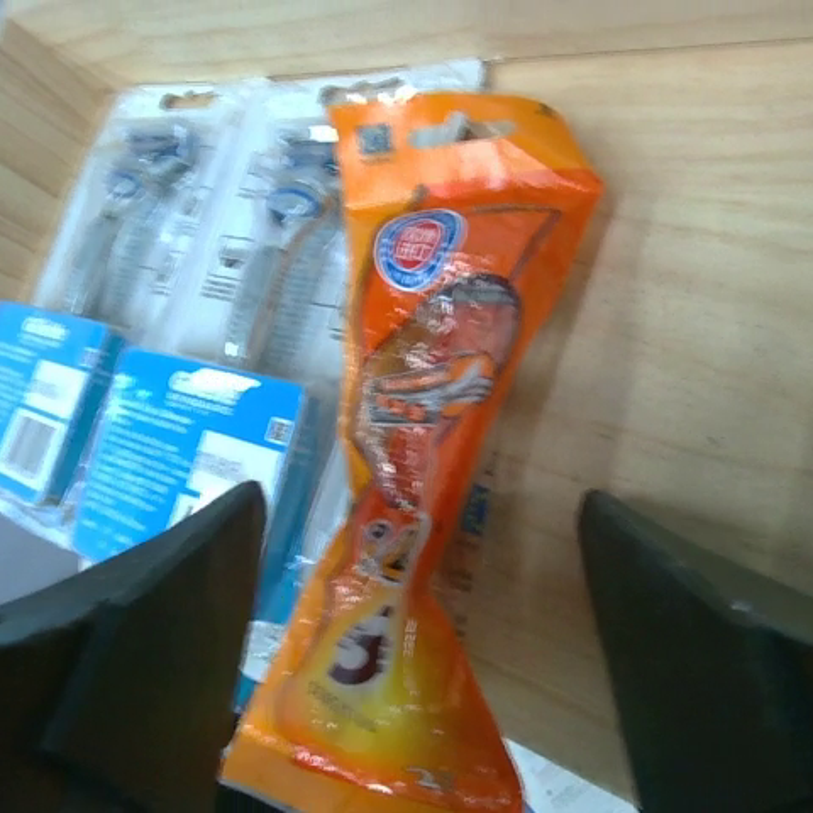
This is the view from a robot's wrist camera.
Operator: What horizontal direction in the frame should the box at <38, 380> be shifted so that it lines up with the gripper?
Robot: Right.
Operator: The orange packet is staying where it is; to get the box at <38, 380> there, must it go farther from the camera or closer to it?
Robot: Closer.
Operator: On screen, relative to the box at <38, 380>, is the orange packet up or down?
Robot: Down.
